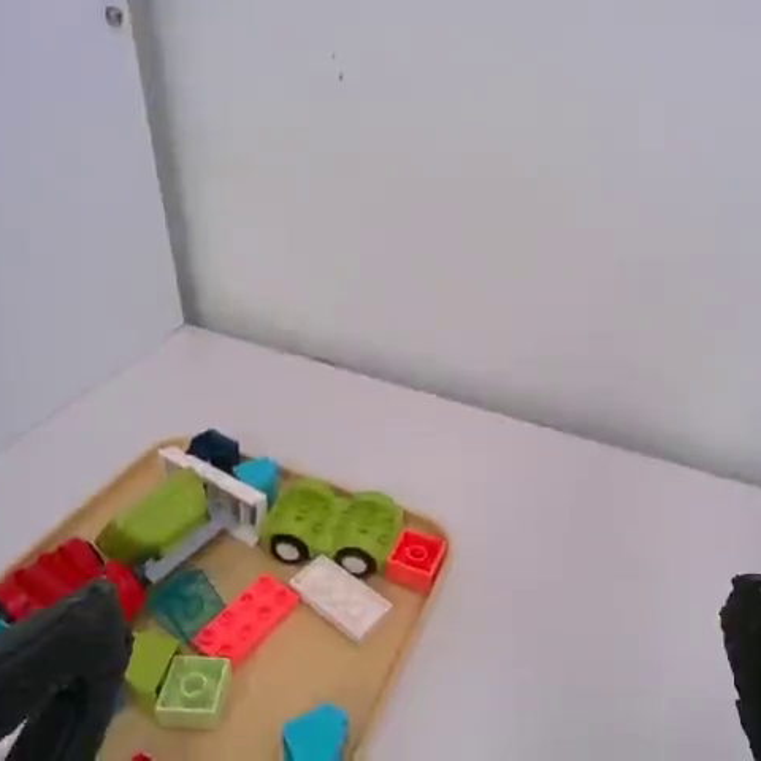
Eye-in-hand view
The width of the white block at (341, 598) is 32 millimeters.
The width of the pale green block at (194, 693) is 35 millimeters.
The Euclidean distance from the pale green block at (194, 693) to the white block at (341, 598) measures 102 millimeters.
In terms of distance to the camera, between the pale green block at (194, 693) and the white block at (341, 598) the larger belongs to the white block.
